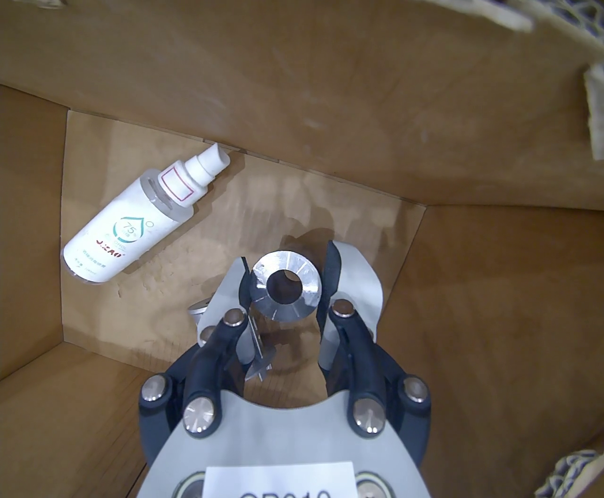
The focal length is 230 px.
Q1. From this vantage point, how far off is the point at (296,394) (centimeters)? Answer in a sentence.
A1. In camera coordinates, the point at (296,394) has a depth of 20.9 centimeters.

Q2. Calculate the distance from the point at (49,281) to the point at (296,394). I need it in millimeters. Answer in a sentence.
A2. The distance from the point at (49,281) to the point at (296,394) is 242 millimeters.

